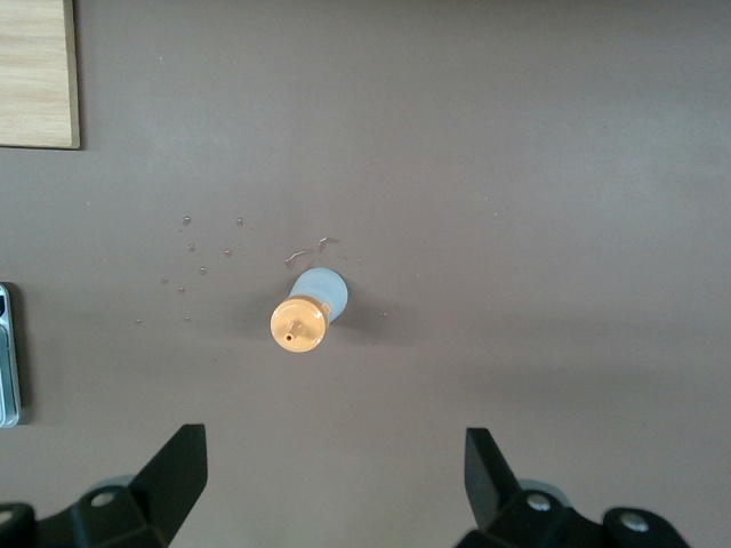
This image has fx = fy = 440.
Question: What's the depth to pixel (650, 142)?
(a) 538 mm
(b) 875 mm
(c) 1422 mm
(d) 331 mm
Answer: a

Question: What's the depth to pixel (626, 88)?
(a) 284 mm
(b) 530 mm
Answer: b

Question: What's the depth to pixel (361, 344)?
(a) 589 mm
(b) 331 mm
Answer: a

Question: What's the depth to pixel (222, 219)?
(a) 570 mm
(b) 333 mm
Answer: a

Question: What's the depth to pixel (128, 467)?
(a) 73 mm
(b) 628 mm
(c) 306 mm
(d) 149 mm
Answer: b

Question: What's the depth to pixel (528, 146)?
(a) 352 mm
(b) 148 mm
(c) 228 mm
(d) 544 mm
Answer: d

